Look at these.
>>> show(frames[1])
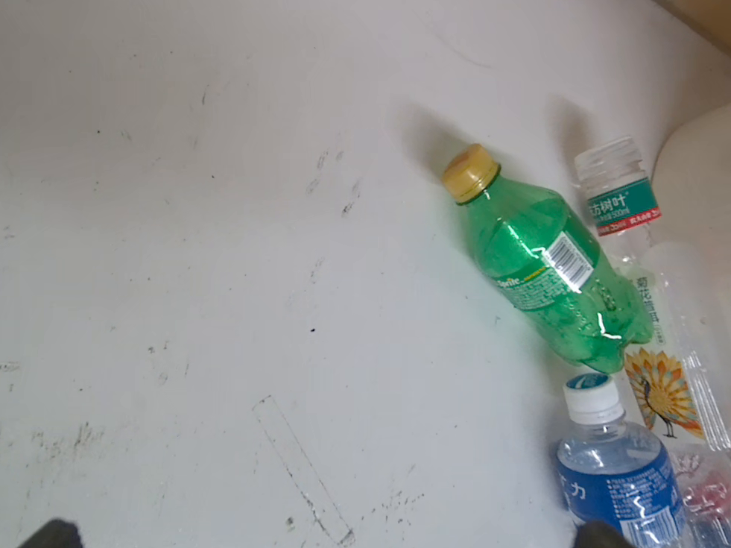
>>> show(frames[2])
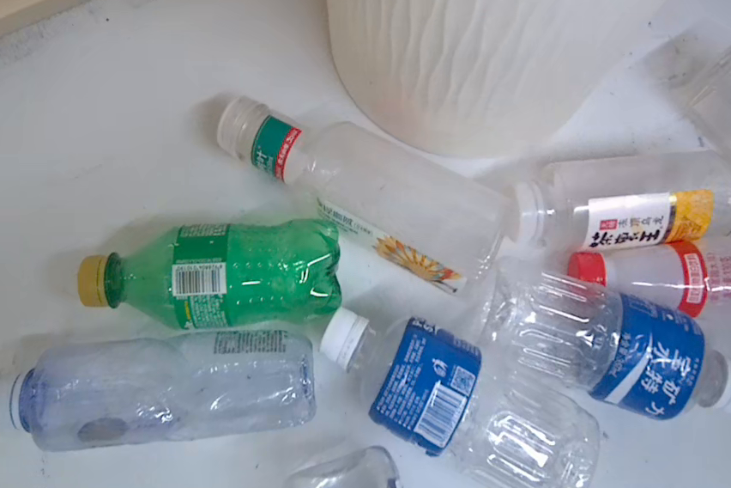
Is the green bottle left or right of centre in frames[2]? left
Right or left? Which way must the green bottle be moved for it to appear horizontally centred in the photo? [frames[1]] left
